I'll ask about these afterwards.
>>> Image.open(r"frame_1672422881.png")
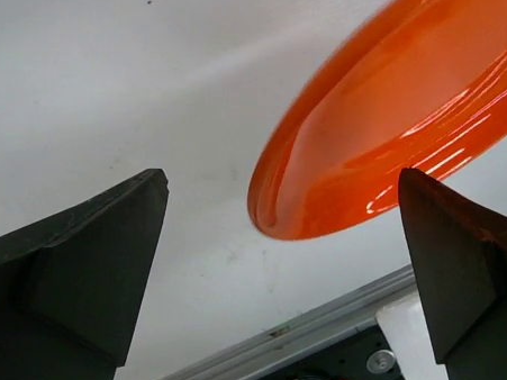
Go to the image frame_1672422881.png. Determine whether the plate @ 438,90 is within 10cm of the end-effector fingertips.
yes

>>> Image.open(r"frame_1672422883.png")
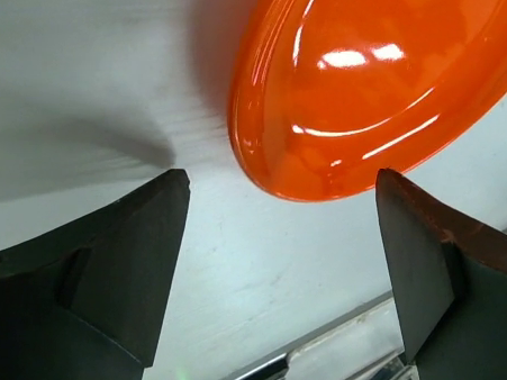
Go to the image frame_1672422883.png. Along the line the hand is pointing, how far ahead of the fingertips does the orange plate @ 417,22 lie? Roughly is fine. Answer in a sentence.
The approach depth from the fingertips to the orange plate @ 417,22 is about 5cm.

